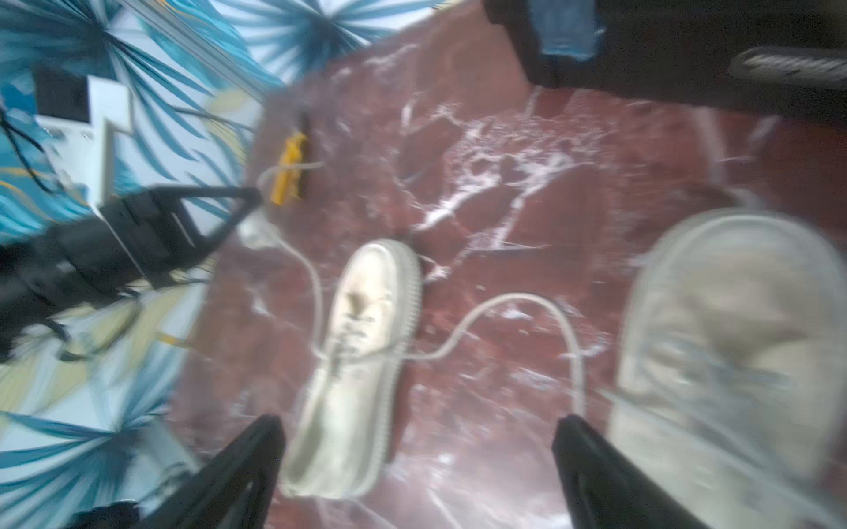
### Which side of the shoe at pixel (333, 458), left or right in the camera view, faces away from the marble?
Left

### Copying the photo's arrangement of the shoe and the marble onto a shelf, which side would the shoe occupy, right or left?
Left

